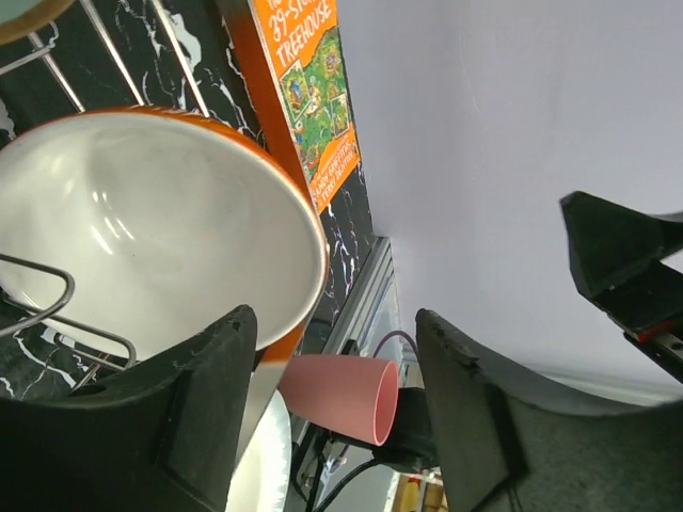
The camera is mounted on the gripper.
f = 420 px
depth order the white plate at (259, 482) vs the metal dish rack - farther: the white plate
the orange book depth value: 33 cm
